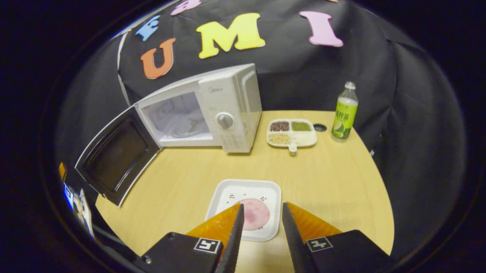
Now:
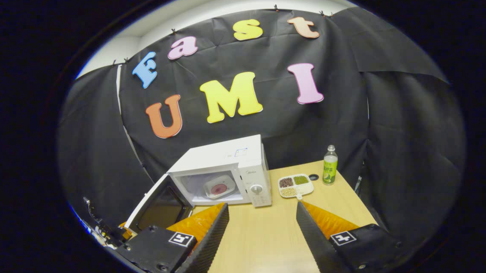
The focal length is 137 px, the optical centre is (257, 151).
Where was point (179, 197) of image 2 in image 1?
[142, 135]
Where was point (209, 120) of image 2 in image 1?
[201, 55]
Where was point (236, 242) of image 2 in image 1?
[184, 200]
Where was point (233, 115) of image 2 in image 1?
[228, 50]
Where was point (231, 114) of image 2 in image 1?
[226, 48]
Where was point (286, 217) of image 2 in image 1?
[266, 174]
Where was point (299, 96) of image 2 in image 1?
[312, 36]
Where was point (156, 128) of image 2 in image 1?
[148, 70]
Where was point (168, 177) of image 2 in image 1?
[133, 109]
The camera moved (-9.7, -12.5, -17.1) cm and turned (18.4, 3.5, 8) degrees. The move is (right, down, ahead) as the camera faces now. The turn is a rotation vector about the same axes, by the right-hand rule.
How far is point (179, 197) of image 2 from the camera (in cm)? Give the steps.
Match in image 1: (142, 135)
Lens distortion: too large to triangulate
Depth ≈ 52.5 cm
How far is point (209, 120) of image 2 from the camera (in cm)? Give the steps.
Match in image 1: (201, 55)
Lens distortion: too large to triangulate
Depth ≈ 81.9 cm
